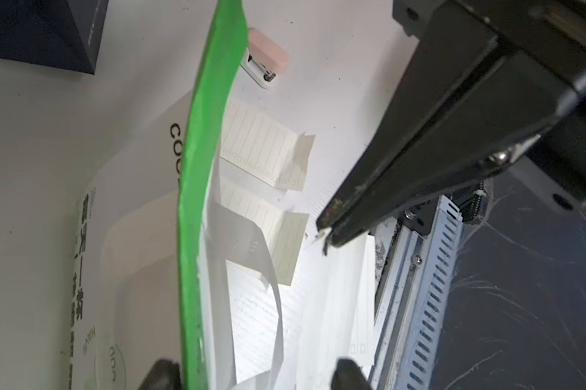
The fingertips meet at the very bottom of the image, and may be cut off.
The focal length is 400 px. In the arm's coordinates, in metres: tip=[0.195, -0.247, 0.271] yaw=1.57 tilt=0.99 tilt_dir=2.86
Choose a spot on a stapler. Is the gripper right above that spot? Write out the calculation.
Stapler: at (265, 58)
Where the gripper would land: (125, 373)
Gap right in the image ≈ 0.112 m
Gap up in the image ≈ 0.306 m
Image right, in the arm's axes = (cos(yaw), sin(yaw)) = (cos(1.57), sin(1.57)) = (0.001, 1.000)
Image up, in the arm's axes = (-sin(yaw), cos(yaw)) = (-1.000, 0.001)
Move = gap right * image right + gap up * image up = 0.112 * (0.001, 1.000) + 0.306 * (-1.000, 0.001) = (-0.306, 0.112) m
Goal = tip + move = (0.195, -0.247) + (-0.306, 0.112) = (-0.111, -0.135) m
Distance to move = sqrt((-0.306)^2 + 0.112^2) = 0.326 m
Lined up (within 0.02 m)? 0.326 >= 0.02, so no
